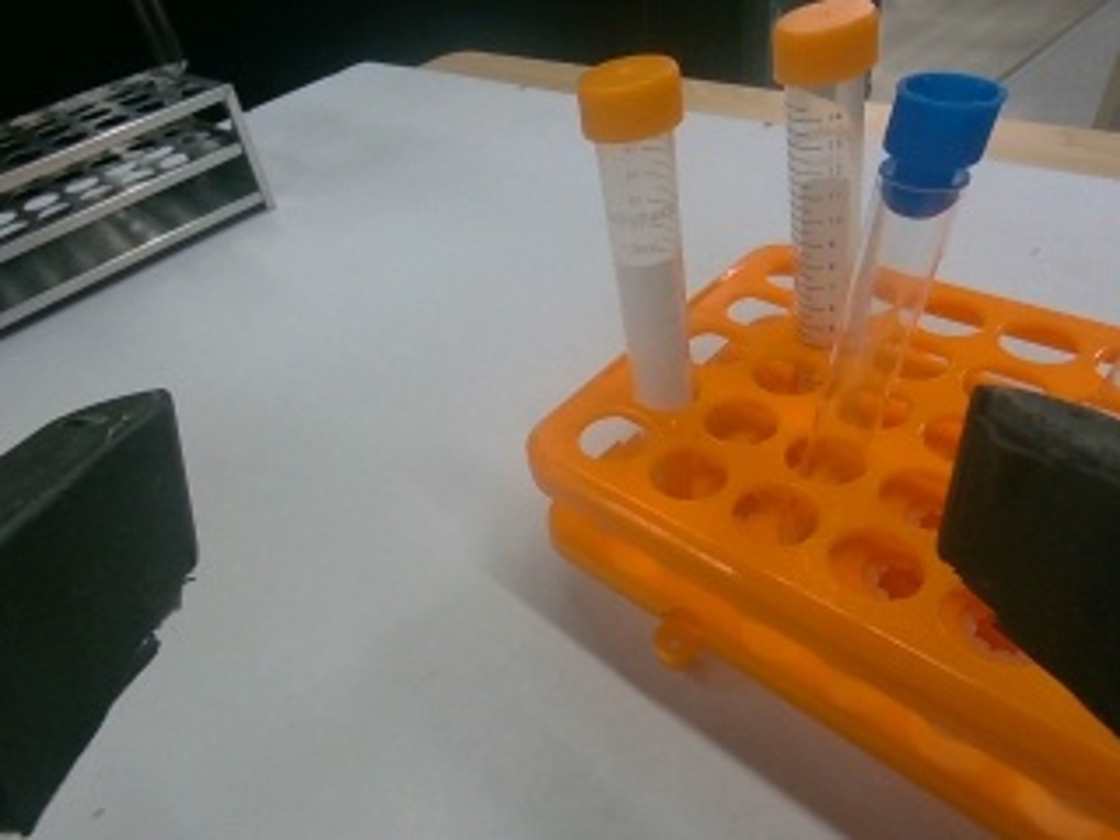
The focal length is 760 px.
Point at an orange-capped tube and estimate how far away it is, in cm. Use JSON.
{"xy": [631, 85], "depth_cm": 14.6}
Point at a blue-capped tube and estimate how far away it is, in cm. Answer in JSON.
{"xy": [946, 106], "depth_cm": 11.7}
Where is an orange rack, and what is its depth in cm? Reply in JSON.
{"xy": [782, 565], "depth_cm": 15.4}
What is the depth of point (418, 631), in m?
0.21
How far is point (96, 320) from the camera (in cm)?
38.6
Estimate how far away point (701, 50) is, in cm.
148.5
